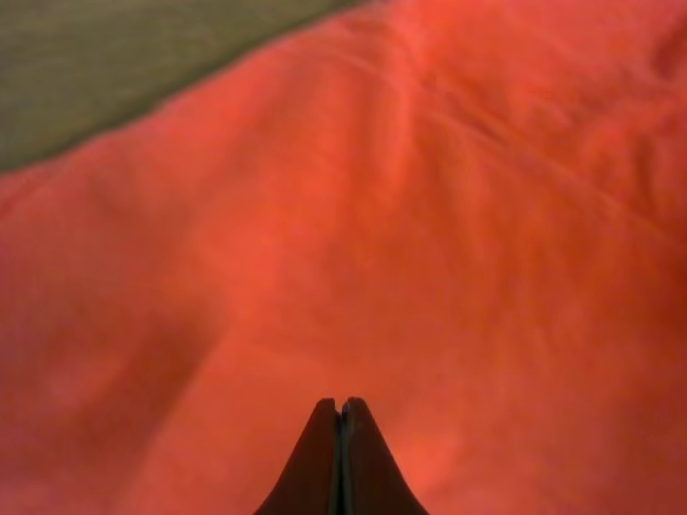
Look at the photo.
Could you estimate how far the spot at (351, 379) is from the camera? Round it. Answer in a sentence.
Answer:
From the viewpoint of this photo, the spot at (351, 379) is 14 centimeters away.
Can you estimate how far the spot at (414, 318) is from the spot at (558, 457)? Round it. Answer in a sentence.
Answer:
Going straight from the spot at (558, 457) to the spot at (414, 318) covers 6 centimeters.
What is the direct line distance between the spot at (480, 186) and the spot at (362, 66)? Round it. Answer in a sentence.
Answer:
The vector from the spot at (480, 186) to the spot at (362, 66) has a length of 6 centimeters.
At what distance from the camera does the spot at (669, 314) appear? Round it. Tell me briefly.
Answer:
The depth of the spot at (669, 314) is 16 centimeters.
